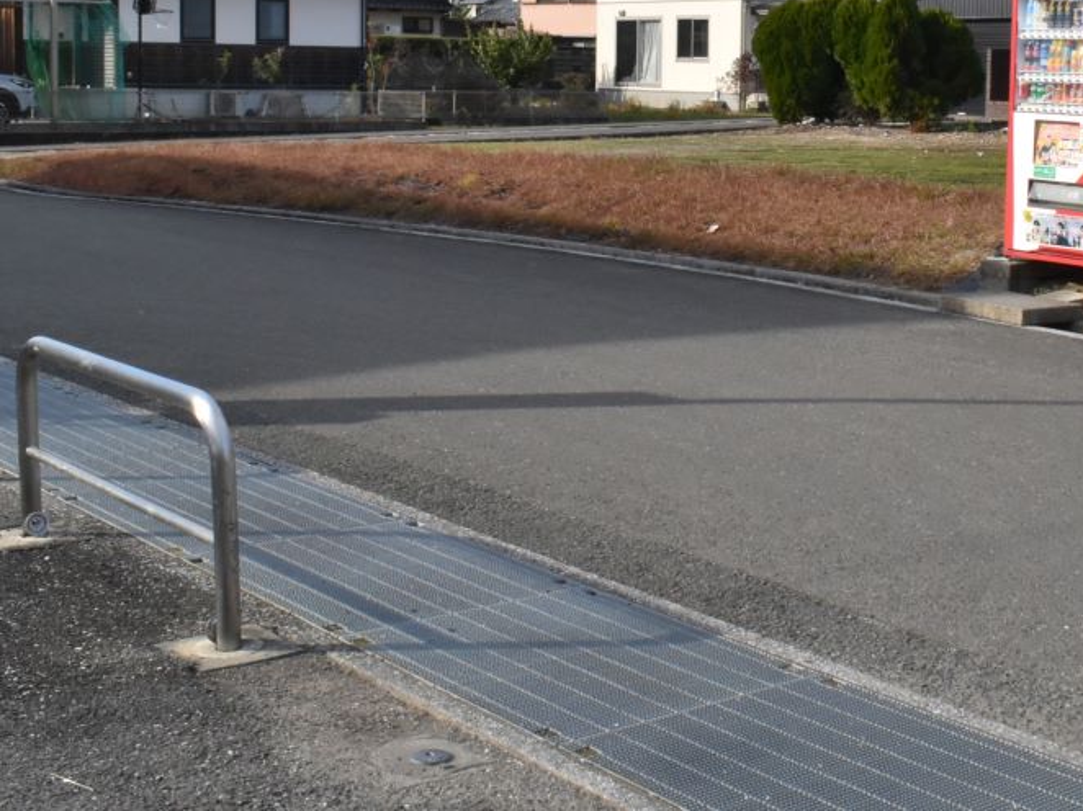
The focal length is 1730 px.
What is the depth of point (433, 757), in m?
4.656
